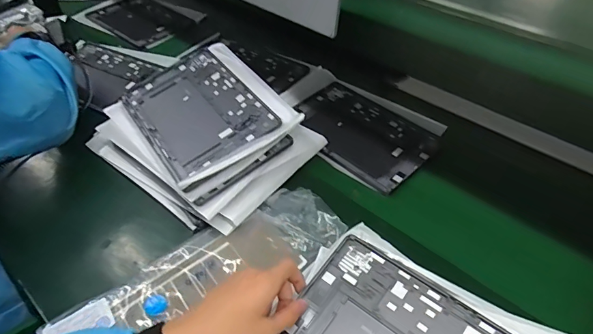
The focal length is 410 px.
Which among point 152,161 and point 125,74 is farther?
point 125,74

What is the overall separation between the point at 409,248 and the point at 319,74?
0.420 metres

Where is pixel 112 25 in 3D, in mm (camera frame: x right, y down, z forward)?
(-461, -355, 1024)

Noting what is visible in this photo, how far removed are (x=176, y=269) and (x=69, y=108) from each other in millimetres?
304

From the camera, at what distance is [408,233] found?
58.1 cm

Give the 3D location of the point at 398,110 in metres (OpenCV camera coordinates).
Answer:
(0.189, -0.105, 0.765)

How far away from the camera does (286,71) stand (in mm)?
850

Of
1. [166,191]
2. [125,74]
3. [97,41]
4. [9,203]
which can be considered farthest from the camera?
[97,41]

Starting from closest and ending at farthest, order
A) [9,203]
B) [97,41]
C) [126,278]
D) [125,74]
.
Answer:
[126,278] → [9,203] → [125,74] → [97,41]

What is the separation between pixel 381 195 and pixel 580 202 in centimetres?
29.3

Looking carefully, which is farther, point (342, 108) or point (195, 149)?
point (342, 108)

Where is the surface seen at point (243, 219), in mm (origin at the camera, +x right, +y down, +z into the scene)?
(-72, 71, 556)

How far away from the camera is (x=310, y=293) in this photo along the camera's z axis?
1.457 feet

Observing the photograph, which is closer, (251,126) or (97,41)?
(251,126)

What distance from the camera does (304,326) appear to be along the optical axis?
1.390 ft

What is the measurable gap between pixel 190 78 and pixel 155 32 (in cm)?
34.6

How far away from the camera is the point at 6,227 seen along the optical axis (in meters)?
0.654

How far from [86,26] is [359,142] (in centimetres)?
78.2

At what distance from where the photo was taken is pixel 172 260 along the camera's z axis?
53.9 centimetres

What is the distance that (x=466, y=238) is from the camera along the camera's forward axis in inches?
22.85

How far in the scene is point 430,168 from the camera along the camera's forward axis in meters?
0.655

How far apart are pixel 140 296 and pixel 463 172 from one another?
1.648ft

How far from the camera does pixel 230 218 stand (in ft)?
1.808
